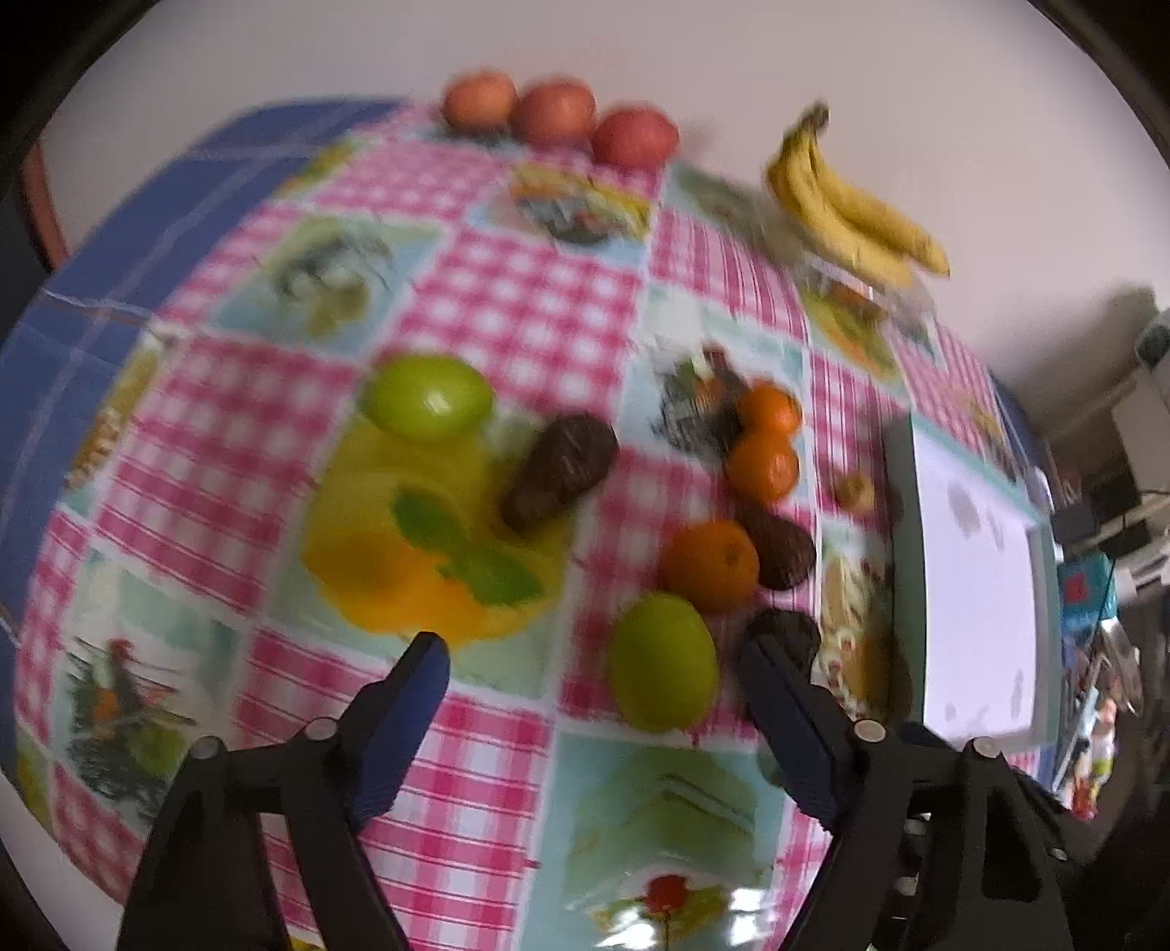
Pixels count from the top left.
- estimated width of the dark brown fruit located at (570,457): 3cm
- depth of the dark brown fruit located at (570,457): 17cm
